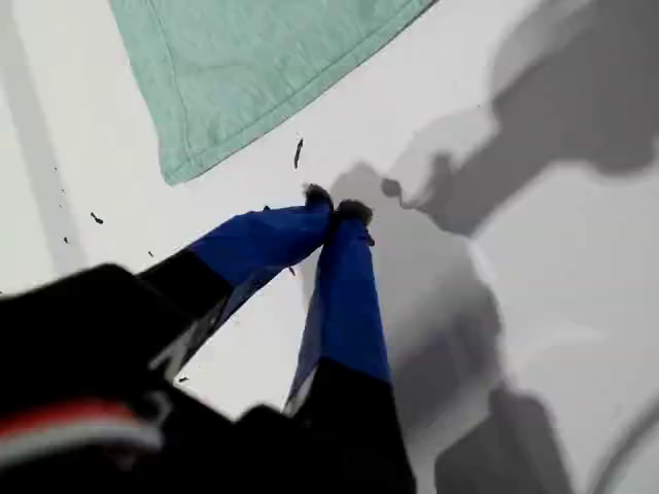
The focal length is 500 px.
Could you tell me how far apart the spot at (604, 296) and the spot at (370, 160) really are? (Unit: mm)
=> 85 millimetres
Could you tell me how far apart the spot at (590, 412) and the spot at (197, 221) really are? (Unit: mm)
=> 169 millimetres
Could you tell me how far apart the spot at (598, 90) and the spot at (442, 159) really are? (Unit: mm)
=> 47 millimetres
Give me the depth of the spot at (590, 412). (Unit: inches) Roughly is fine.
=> 6 inches
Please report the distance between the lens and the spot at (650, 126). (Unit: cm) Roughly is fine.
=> 13 centimetres
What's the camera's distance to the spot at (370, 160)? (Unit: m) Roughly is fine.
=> 0.18 metres
